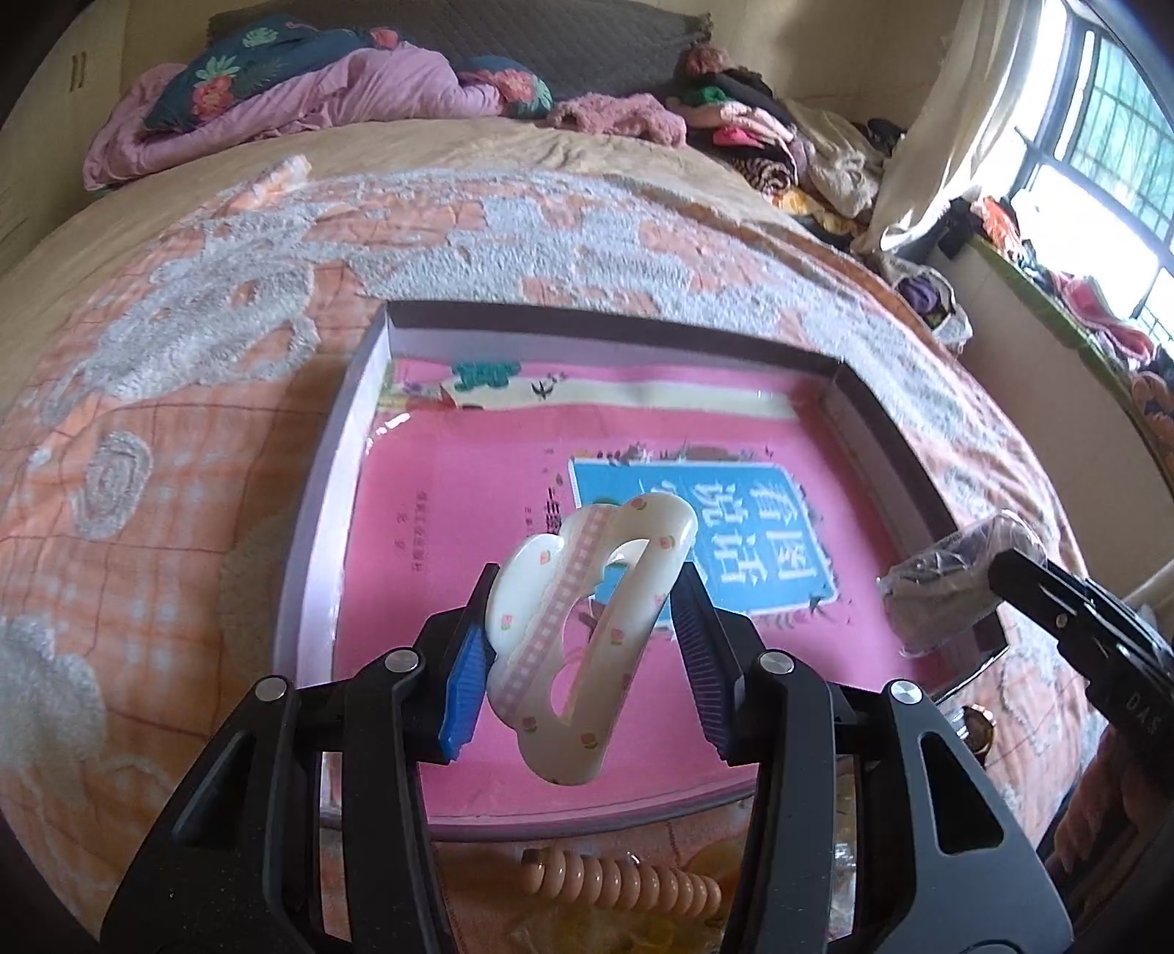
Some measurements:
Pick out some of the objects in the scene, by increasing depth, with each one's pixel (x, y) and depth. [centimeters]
1. pink book: [463, 464]; 19.4 cm
2. clothes pile: [824, 170]; 117.9 cm

